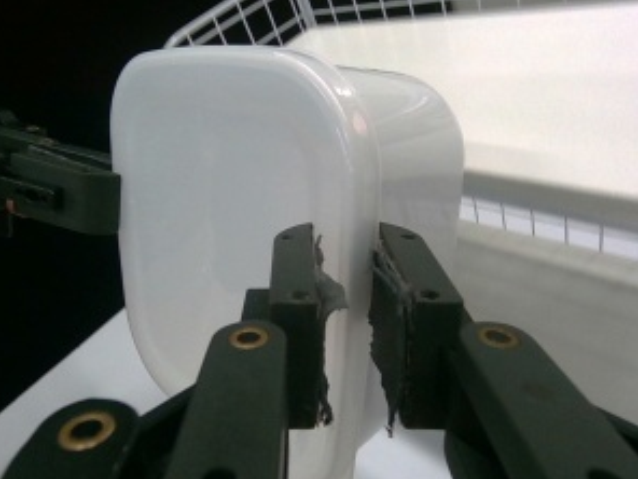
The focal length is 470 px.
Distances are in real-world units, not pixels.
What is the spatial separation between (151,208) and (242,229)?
4.9cm

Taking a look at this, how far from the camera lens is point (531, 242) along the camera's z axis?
0.387m

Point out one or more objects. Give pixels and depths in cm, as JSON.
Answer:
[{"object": "tub", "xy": [225, 195], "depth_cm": 14.0}]

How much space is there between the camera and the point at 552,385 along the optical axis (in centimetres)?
6.0

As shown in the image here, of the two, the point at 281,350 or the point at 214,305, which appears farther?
the point at 214,305

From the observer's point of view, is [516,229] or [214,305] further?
[516,229]

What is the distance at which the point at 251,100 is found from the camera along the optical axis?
0.116 metres

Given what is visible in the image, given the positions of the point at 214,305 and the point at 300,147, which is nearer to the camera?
the point at 300,147

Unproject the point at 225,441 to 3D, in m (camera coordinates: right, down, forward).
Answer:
(-0.010, 0.021, 0.049)

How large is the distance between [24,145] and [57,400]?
1.213 feet

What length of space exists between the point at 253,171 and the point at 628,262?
327 millimetres

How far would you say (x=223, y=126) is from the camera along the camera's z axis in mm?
129

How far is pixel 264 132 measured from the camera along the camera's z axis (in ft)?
0.383

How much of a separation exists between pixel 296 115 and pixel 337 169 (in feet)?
0.055

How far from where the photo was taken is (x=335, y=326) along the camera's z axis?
0.343 feet

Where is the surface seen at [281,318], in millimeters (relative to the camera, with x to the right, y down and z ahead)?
(-6, 12, 74)

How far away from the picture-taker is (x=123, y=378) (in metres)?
0.448

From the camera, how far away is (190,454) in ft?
0.154
